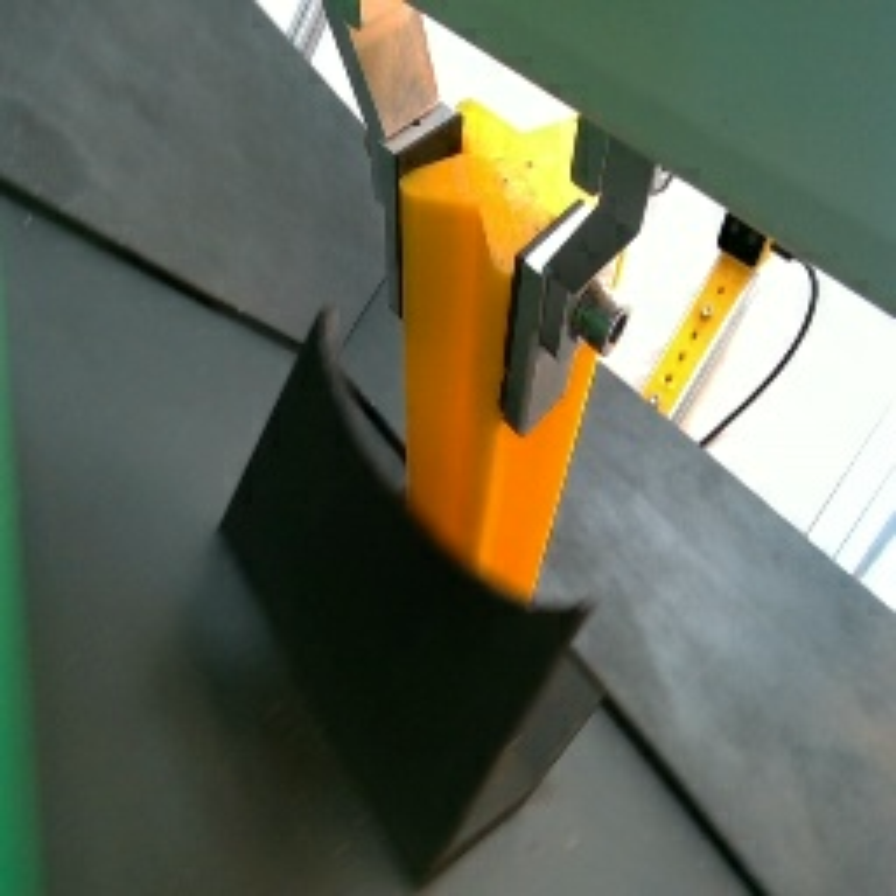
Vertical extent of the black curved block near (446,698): 2.5 inches
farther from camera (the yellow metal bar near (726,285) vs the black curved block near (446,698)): the yellow metal bar
